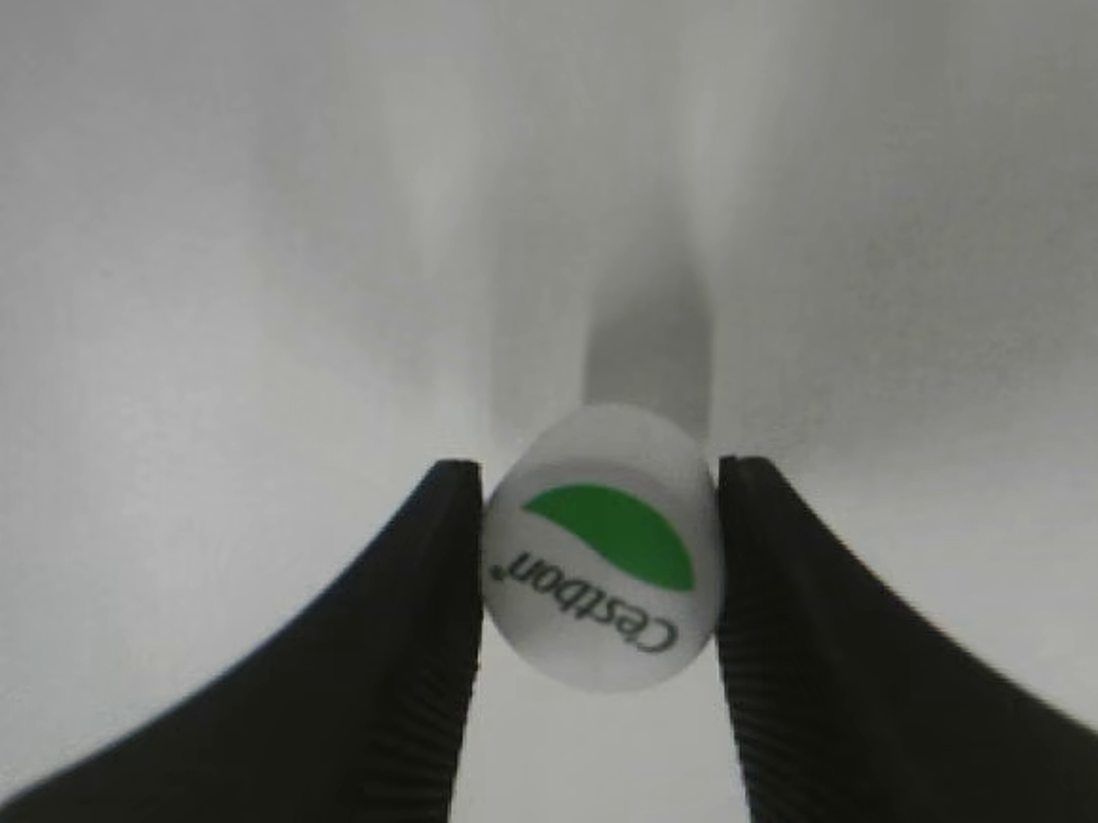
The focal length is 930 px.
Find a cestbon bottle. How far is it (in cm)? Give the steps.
Location: (600, 547)
Endpoints: (603, 404), (603, 691)
Apparent size = 691 - 404 = 287 px
Physical size ≈ 3.4 cm
Distance = focal length · physical size / apparent size = 930 · 3.4 / 287 = 11.0 cm
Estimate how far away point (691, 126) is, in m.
0.120
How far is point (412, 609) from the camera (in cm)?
8.4
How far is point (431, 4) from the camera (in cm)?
11.9
